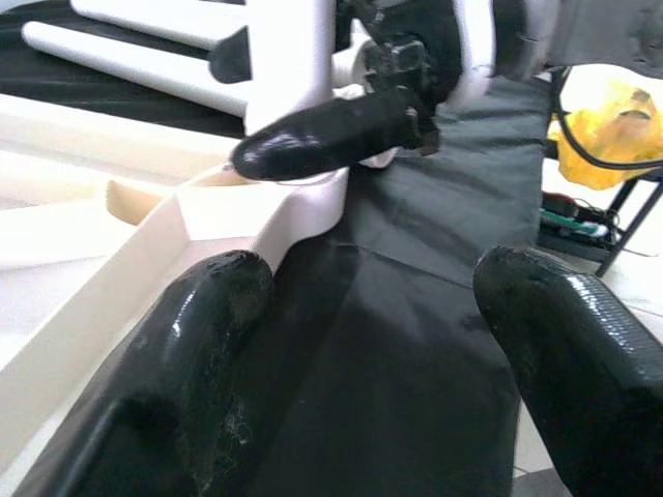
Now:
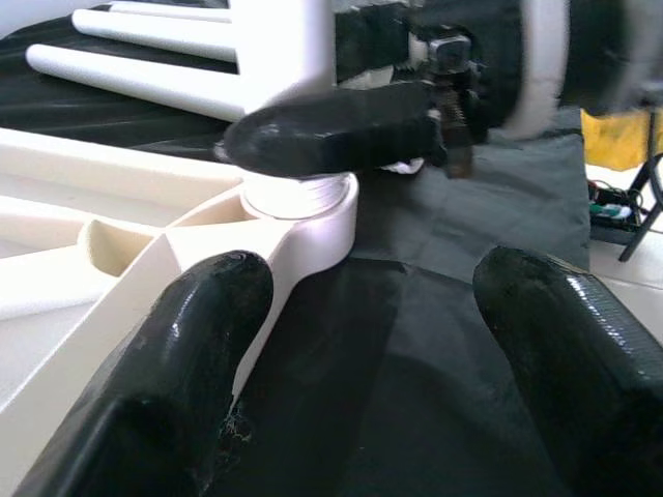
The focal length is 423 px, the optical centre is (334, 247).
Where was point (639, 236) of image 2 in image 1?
[614, 255]
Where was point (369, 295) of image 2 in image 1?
[325, 273]
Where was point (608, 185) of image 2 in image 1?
[588, 204]
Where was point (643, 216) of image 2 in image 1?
[619, 236]
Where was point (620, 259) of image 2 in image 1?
[594, 276]
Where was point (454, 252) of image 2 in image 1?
[408, 240]
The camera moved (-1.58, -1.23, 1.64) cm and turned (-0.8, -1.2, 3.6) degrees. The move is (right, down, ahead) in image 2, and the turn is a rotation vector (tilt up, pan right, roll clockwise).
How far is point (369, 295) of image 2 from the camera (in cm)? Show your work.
Same point in image 1: (325, 273)
Lens distortion: small
Without the rotation = (325, 273) rotated by (0.8, 1.2, -3.6) degrees = (335, 267)
Parallax in x = 335 - 369 = -34 px
Pixels from centre = 335 - 334 = 1 px
Depth = (focal length · move right - pixels from centre · move ahead) / parallax = (423 · (-1.58) - 1 · 1.64) / (-34) = (-668.34 - 1.64) / (-34) = -669.98 / (-34) = 19.7 cm
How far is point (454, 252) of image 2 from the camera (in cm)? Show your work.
Same point in image 1: (408, 240)
Lens distortion: small
Without the rotation = (408, 240) rotated by (0.8, 1.2, -3.6) degrees = (416, 229)
Parallax in x = 416 - 454 = -38 px
Pixels from centre = 416 - 334 = 82 px
Depth = (focal length · move right - pixels from centre · move ahead) / parallax = (423 · (-1.58) - 82 · 1.64) / (-38) = (-668.34 - 134.48) / (-38) = -802.82 / (-38) = 21.1 cm
